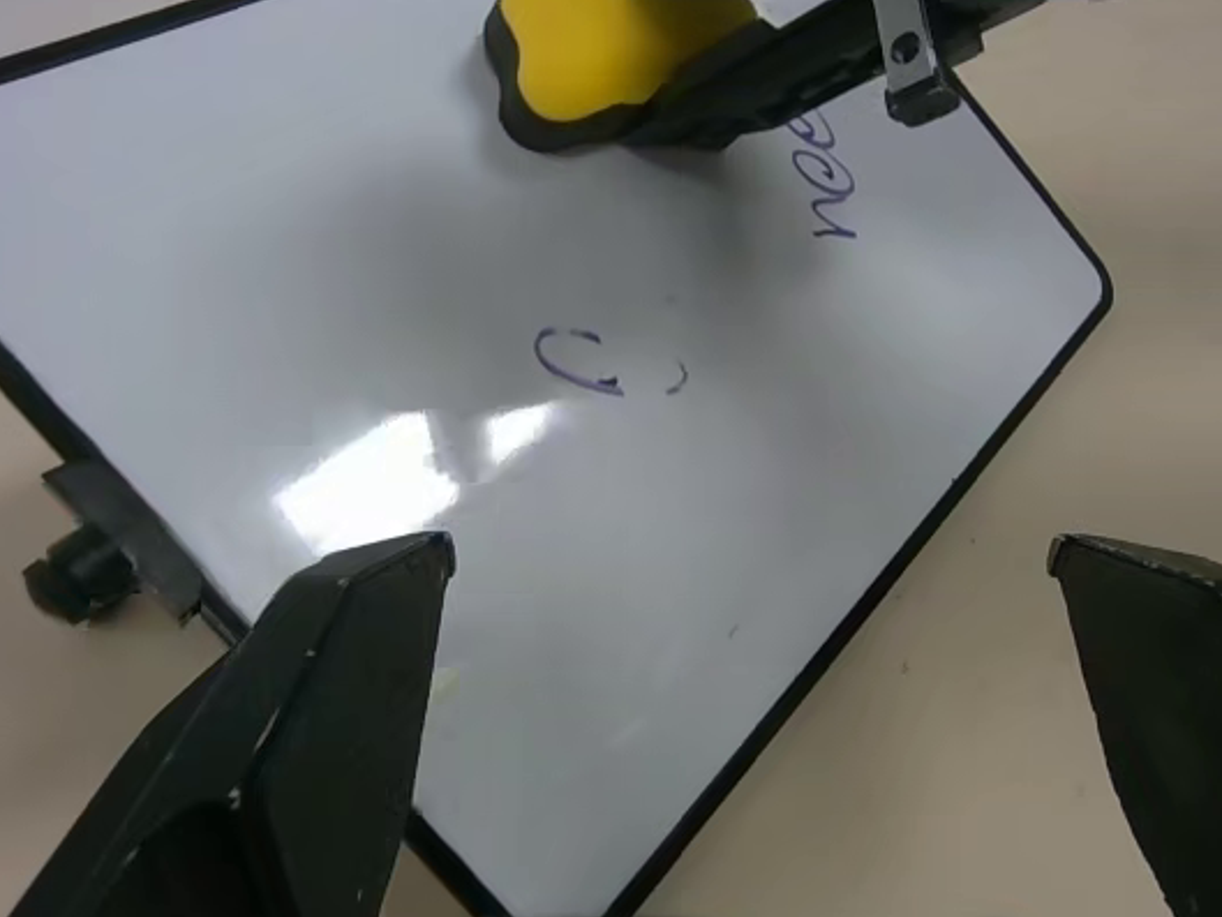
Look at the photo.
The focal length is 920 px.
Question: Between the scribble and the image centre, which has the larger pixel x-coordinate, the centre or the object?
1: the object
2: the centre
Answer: 1

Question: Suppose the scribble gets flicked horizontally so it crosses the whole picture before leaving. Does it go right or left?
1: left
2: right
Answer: 1

